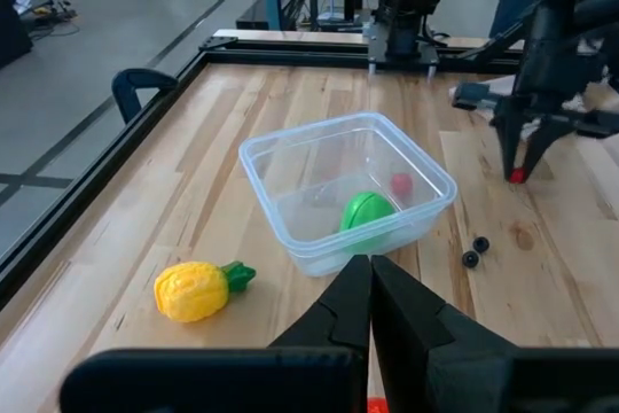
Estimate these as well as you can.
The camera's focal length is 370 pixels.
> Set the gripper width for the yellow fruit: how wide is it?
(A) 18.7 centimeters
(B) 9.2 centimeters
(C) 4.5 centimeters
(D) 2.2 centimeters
(C)
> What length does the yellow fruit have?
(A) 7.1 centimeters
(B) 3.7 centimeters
(A)
